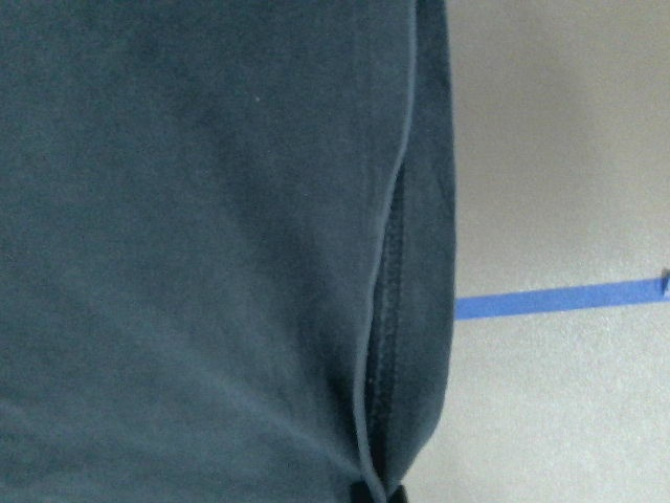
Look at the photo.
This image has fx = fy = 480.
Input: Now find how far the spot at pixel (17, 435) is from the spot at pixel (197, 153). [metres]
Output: 0.144
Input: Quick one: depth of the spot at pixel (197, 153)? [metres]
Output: 0.171
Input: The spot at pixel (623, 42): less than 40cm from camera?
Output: Yes.
